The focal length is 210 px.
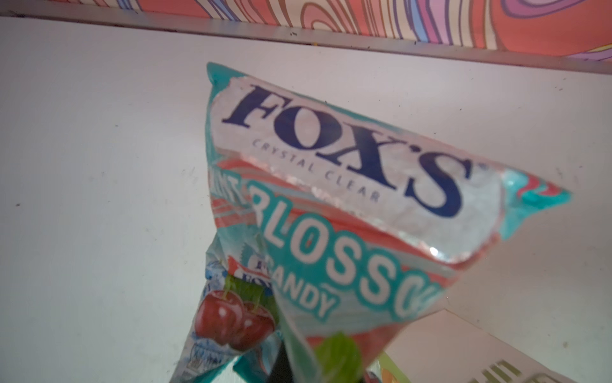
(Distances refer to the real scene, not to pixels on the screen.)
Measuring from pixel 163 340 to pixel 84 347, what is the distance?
86 millimetres

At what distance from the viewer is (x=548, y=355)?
0.292 metres

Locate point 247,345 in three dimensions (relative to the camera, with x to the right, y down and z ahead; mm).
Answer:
(-26, 63, 91)

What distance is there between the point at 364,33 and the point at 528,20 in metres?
0.227

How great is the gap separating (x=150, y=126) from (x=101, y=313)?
0.217m

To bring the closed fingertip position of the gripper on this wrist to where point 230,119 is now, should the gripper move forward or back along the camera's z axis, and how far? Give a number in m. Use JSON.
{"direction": "back", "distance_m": 0.024}

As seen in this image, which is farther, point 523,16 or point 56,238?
point 523,16

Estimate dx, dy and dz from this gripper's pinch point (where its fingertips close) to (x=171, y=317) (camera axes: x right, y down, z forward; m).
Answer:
(-0.164, 0.095, 0.163)

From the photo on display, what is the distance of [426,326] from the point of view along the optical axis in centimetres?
7.4

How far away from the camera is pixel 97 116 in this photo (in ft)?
0.889

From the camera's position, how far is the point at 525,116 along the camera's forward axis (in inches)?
12.81

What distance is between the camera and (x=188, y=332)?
0.846 feet

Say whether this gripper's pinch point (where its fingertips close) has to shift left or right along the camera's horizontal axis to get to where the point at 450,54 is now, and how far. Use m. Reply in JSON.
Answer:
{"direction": "right", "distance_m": 0.225}

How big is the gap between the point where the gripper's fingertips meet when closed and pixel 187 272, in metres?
0.230

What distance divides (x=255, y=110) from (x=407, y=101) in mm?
303

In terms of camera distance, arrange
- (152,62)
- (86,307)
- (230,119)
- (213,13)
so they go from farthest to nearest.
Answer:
(213,13), (152,62), (86,307), (230,119)

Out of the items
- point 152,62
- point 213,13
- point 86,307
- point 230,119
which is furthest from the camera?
point 213,13

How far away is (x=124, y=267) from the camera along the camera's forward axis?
0.258 meters

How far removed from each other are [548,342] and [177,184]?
0.538 metres

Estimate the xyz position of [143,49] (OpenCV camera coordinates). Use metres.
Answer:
(-0.220, -0.172, 0.284)

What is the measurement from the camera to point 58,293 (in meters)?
0.249

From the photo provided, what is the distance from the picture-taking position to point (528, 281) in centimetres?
30.0

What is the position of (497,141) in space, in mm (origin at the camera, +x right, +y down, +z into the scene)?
(282, -65, 318)

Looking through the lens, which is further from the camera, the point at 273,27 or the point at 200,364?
the point at 273,27

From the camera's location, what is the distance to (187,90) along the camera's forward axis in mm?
284

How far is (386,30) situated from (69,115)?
443 mm
